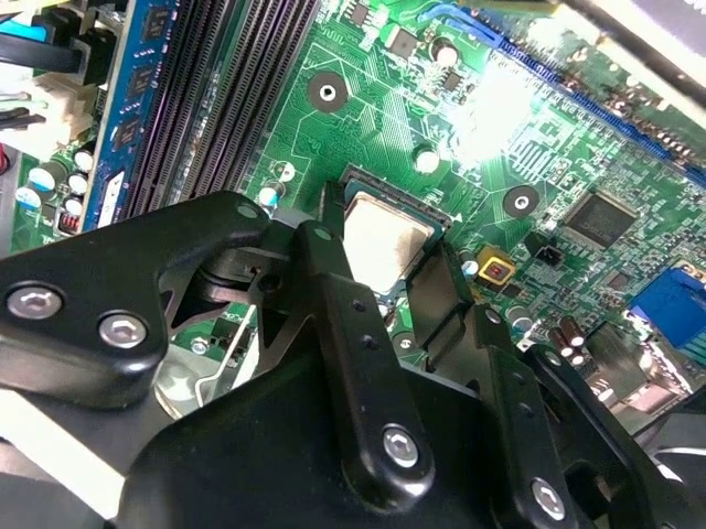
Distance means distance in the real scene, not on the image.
From the point at [198, 98], how far is the point at [59, 391]? No need to be exact.
Answer:
Approximately 10 cm.
From the point at [307, 427], how far is the point at [182, 425]? No need to be exact.
Answer:
Approximately 2 cm.
From the point at [230, 18], how far is the point at [192, 143]? No need to be exact.
Answer:
Approximately 4 cm.
What's the camera's distance to the point at [198, 98]? No need to be exact.
Answer:
The point at [198, 98] sits about 13 cm away.
Which is further into the scene, the point at [192, 143] or the point at [307, 427]?
Answer:
The point at [192, 143] is deeper.
What's the range from the camera to the point at [59, 391]? No need to be exact.
Answer:
It's 6 cm away.
How far does the camera sit from the point at [392, 246]? No need to be exact.
Answer:
The depth is 15 cm.
